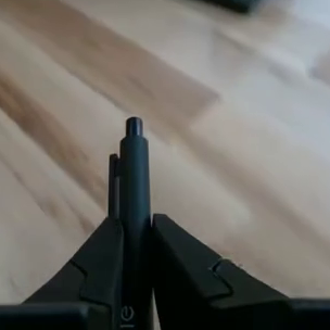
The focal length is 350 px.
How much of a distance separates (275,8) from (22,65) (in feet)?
0.540

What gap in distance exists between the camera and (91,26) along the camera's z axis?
0.221 m

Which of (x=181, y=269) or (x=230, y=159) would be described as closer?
(x=181, y=269)

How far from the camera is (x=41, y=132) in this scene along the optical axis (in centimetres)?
16.6

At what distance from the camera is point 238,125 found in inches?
7.02

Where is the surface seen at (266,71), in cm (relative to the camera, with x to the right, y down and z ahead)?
(5.4, -5.1, 20.4)

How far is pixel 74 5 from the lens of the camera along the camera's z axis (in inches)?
9.23

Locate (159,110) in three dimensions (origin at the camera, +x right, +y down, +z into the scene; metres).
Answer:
(-0.004, -0.028, 0.181)

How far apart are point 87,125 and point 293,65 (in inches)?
4.67

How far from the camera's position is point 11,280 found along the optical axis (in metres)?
0.123

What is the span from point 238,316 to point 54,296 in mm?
29

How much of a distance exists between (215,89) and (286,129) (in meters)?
0.041

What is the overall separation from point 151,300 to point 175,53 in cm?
15.2

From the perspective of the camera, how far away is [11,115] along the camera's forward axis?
0.171 m

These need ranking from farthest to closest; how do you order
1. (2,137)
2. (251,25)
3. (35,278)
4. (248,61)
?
(251,25)
(248,61)
(2,137)
(35,278)

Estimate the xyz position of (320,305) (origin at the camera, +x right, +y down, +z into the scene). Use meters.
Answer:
(0.015, 0.014, 0.038)

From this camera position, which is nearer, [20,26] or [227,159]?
[227,159]

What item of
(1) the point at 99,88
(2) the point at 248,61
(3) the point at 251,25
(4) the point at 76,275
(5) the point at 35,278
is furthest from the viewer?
(3) the point at 251,25

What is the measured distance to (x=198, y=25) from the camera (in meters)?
0.227

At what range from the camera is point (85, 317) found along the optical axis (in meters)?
0.033

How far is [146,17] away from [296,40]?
0.299ft

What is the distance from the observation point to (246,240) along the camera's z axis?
142mm

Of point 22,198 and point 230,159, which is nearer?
point 22,198
